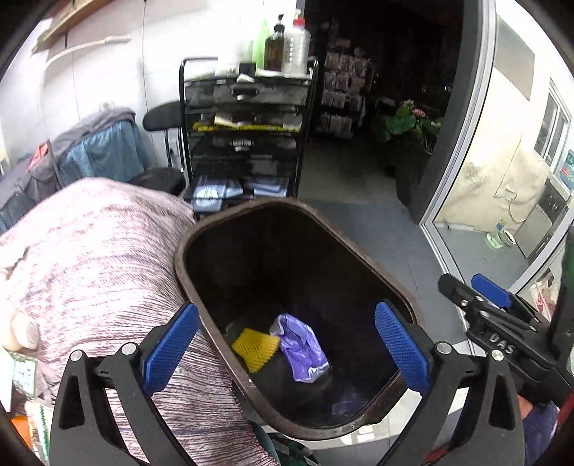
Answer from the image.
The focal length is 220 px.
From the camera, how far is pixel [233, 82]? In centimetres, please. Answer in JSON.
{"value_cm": 42.3}
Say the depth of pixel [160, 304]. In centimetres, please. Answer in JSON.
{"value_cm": 15.8}
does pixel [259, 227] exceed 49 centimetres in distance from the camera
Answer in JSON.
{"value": false}
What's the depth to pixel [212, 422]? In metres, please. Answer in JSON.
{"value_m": 0.113}
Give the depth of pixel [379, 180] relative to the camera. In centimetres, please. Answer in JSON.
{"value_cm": 186.0}
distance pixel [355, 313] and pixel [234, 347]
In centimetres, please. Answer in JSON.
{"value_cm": 28.1}
